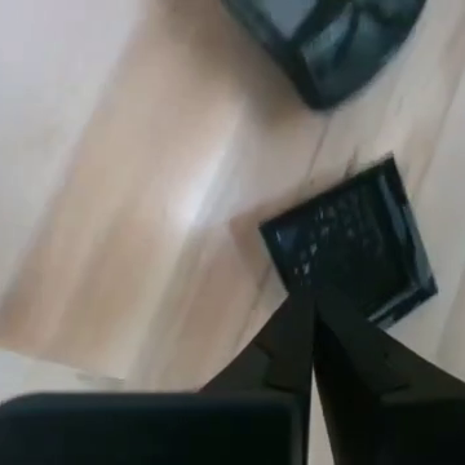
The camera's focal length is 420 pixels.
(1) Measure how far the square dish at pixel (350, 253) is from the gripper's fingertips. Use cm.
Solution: about 6.4 cm
